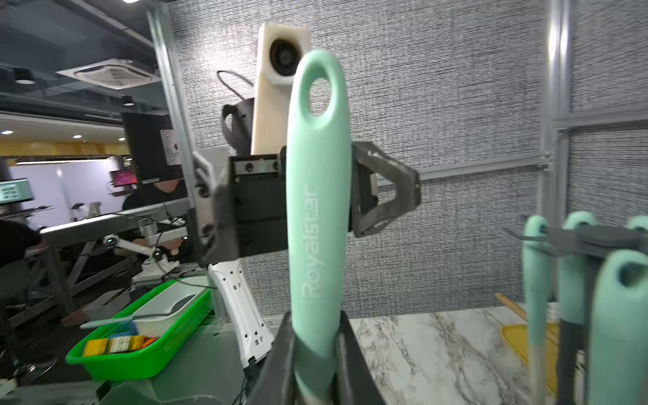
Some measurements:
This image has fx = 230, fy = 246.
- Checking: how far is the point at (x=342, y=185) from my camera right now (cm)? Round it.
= 6
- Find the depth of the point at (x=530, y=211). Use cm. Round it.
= 69
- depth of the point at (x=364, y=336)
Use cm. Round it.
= 64
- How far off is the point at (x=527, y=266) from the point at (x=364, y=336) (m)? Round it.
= 0.55
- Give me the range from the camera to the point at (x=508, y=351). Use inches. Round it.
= 21
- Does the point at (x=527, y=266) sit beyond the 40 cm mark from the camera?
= no
